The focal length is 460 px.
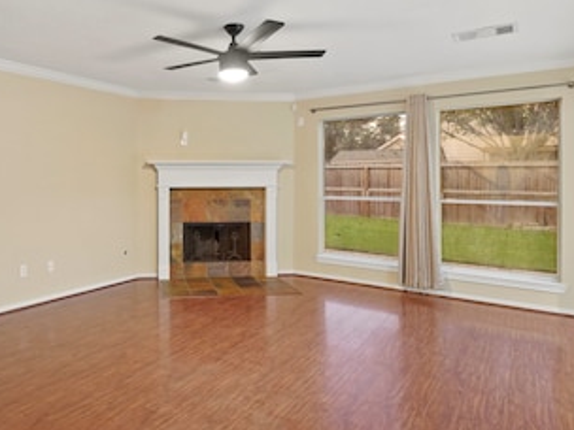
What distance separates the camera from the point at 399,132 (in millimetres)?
6059

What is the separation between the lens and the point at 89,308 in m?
4.45

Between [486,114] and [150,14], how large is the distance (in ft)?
13.2

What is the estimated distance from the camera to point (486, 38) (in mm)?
4174

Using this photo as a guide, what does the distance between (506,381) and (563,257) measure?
2.19 m

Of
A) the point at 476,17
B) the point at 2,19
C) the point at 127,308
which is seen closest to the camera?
the point at 2,19

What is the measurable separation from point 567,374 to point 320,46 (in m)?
2.98

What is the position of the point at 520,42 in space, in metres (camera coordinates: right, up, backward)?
(1.86, 1.48, -4.39)

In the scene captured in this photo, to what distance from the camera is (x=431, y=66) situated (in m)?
5.17

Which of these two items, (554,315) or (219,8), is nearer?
(219,8)

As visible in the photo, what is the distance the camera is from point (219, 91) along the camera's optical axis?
5877 millimetres

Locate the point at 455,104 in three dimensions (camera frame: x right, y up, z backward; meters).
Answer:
(1.72, 1.24, -5.57)

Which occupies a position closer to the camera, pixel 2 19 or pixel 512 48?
pixel 2 19

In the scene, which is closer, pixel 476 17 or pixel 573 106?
pixel 476 17

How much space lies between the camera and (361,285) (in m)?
6.15

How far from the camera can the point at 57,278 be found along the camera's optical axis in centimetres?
467

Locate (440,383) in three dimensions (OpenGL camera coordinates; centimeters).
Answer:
(91, -107, -347)

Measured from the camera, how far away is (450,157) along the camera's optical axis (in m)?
5.80

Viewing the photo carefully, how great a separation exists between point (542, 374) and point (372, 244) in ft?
9.10

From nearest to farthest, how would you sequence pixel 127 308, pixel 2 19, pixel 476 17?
1. pixel 2 19
2. pixel 476 17
3. pixel 127 308

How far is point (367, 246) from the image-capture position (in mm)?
6413

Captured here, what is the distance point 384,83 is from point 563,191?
2.04m

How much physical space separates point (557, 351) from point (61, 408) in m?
3.70
